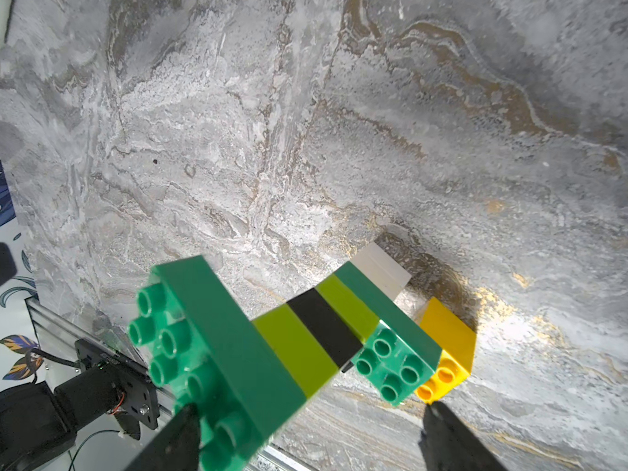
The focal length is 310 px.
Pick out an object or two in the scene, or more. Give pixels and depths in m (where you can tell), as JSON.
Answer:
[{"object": "yellow brick", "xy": [448, 342]}, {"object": "long dark-green brick", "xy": [223, 337], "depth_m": 0.090}]

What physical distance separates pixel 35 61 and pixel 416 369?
50.4cm

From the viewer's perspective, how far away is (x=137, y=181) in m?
0.320

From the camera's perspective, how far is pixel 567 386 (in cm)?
16.2

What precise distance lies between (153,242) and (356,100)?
0.828 feet

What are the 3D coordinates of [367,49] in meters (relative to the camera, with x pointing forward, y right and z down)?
(0.178, 0.030, -0.098)

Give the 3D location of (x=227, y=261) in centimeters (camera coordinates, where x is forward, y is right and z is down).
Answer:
(27.6, -7.7, 2.2)

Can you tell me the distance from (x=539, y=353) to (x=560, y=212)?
7.2 centimetres

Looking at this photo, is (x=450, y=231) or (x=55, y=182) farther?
(x=55, y=182)

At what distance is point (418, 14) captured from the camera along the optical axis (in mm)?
162

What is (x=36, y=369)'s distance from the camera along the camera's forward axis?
2.059 ft

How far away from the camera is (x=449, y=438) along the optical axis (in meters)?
0.081

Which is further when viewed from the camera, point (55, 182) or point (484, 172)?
point (55, 182)

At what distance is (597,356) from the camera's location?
15.2 cm

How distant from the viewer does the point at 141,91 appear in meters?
0.287

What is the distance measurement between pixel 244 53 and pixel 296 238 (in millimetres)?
126

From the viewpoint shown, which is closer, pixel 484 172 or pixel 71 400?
pixel 484 172

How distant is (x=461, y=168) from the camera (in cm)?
16.6
